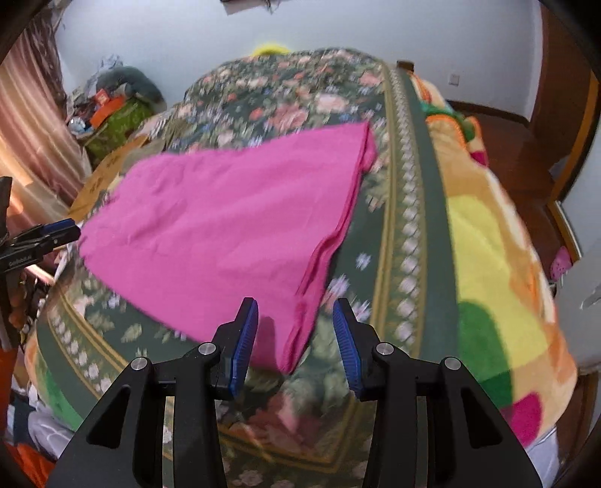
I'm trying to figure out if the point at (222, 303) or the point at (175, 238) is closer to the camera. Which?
The point at (222, 303)
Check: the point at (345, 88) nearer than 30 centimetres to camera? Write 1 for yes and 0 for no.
0
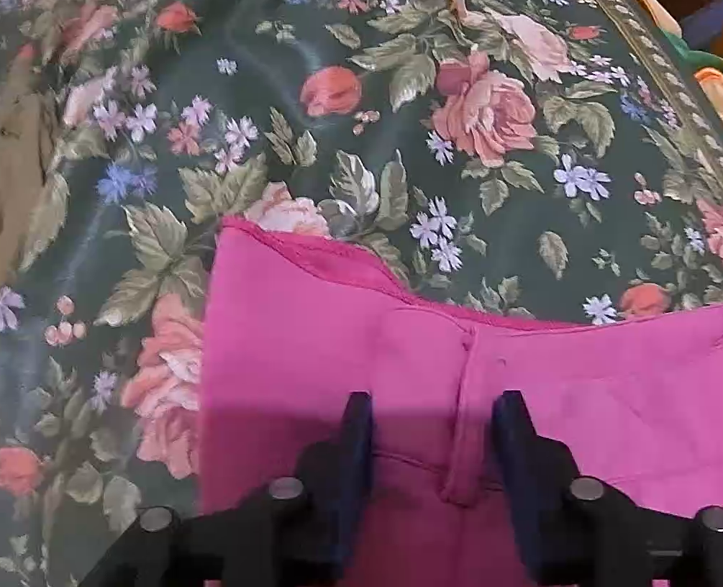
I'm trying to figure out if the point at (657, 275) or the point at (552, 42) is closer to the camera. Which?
The point at (657, 275)
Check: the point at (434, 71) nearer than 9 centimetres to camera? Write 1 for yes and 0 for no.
0
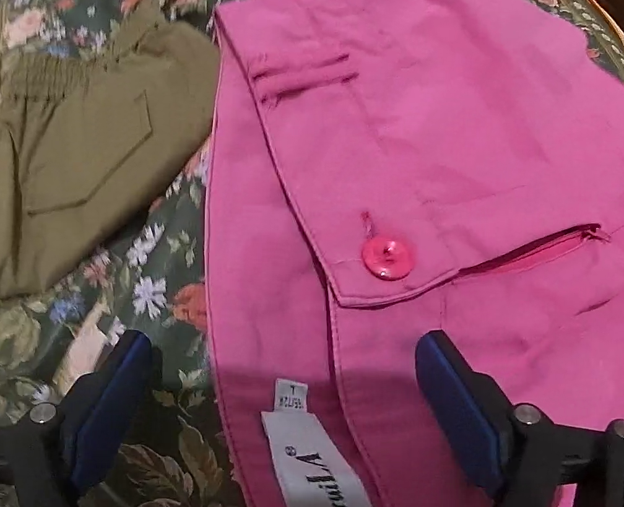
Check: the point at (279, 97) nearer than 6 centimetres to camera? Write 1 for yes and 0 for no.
0
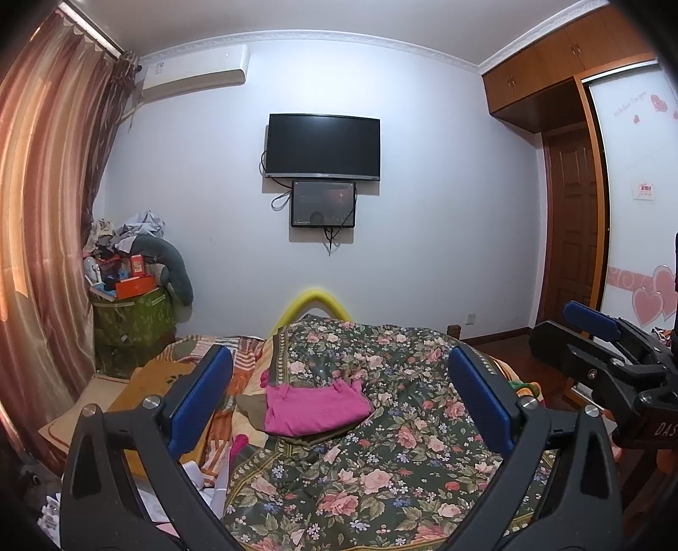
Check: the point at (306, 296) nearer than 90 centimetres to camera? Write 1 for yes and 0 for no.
0
